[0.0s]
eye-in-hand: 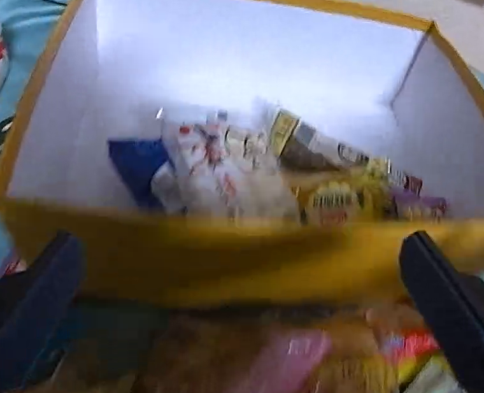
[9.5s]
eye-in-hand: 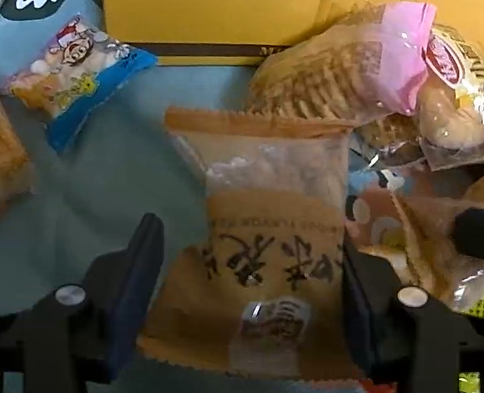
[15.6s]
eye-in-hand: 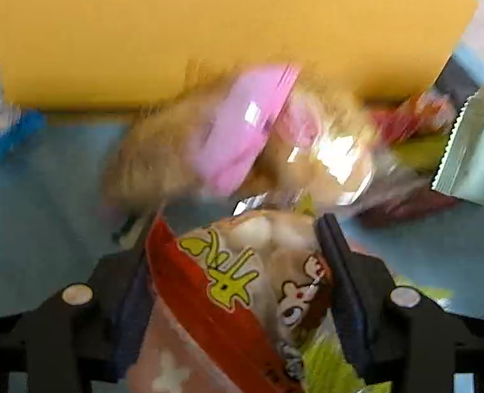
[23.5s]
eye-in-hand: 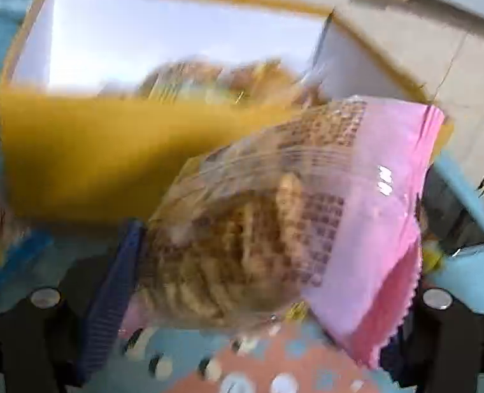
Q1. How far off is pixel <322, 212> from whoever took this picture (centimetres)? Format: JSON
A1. {"estimate_cm": 7.8}

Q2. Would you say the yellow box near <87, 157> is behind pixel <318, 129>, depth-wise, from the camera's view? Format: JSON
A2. {"estimate": true}

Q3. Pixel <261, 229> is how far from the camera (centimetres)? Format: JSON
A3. {"estimate_cm": 8.2}

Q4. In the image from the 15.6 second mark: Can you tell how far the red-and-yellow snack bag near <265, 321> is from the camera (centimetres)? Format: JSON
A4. {"estimate_cm": 9.6}

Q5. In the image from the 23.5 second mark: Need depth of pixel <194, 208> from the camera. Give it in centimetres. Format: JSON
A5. {"estimate_cm": 10.0}

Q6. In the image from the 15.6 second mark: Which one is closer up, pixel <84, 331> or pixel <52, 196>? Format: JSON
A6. {"estimate": "pixel <84, 331>"}

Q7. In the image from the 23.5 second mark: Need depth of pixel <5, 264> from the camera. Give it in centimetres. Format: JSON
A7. {"estimate_cm": 21.0}

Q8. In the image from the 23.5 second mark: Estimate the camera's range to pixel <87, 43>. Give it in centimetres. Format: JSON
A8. {"estimate_cm": 37.1}

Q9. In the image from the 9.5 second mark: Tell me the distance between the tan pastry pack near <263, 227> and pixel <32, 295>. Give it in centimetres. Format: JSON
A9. {"estimate_cm": 10.2}

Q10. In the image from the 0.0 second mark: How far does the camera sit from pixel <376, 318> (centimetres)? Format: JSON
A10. {"estimate_cm": 21.5}

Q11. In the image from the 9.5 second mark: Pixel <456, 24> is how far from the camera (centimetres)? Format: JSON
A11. {"estimate_cm": 21.5}

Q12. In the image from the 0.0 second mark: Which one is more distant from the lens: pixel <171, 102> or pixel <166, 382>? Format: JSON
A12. {"estimate": "pixel <171, 102>"}

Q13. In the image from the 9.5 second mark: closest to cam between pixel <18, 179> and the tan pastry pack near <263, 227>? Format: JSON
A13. {"estimate": "tan pastry pack near <263, 227>"}

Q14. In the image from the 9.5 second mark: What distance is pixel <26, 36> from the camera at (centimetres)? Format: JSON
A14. {"estimate_cm": 21.5}

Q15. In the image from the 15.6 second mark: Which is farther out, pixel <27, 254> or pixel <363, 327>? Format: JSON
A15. {"estimate": "pixel <27, 254>"}

